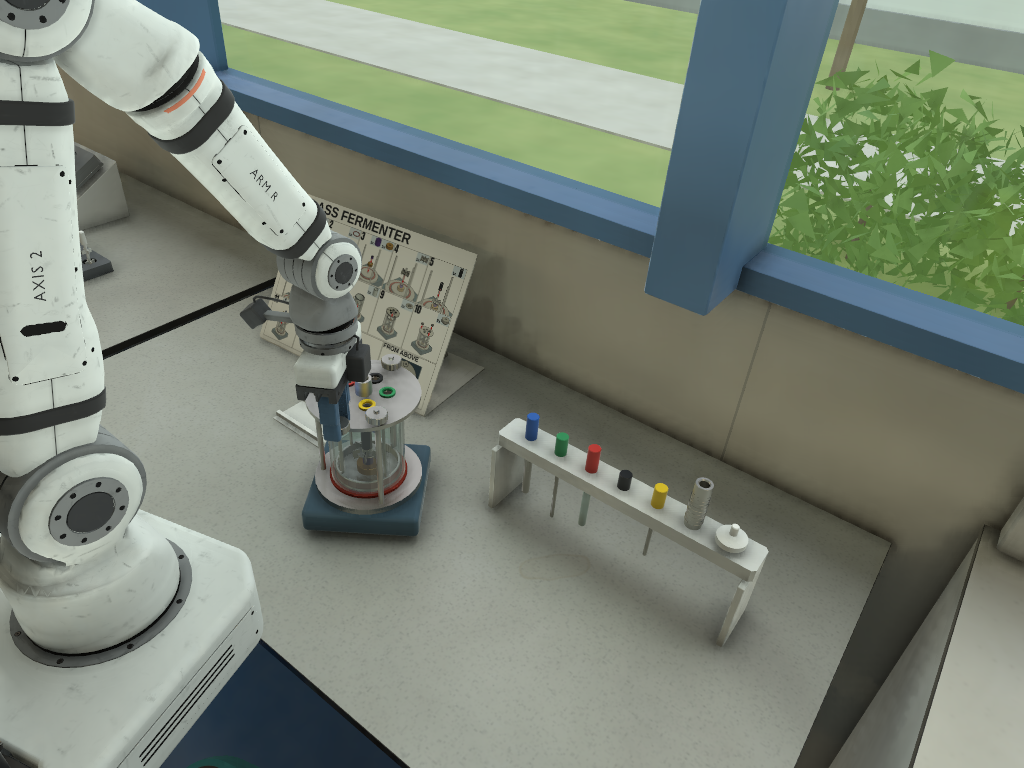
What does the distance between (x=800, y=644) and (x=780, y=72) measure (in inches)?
28.73

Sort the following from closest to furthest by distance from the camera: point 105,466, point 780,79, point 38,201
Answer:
1. point 38,201
2. point 105,466
3. point 780,79

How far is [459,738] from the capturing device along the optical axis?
847mm

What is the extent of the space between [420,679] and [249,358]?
0.774 m

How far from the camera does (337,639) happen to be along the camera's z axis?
3.087ft

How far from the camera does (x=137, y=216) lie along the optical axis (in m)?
1.895

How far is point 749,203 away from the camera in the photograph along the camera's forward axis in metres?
0.978

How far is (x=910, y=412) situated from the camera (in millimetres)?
1042

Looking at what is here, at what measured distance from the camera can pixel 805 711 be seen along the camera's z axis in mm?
903

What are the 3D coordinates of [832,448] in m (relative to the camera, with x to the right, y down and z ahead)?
(0.500, 0.101, 1.142)

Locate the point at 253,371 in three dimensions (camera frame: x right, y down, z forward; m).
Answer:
(-0.491, -0.024, 1.390)

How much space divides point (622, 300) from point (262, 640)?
765mm

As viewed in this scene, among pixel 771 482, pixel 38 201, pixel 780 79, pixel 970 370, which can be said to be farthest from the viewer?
pixel 771 482

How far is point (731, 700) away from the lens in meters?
0.908

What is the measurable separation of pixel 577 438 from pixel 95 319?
3.329ft

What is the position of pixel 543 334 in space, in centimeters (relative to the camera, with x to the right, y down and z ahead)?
(6.1, -9.5, 140.8)

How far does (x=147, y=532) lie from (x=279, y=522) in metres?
0.386

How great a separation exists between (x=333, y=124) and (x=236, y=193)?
0.908 m

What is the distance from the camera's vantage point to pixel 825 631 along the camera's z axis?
3.281 ft

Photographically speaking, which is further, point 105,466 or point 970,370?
point 970,370

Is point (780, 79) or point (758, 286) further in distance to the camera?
point (758, 286)

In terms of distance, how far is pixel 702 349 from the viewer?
3.955 ft

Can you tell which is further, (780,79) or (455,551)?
(455,551)
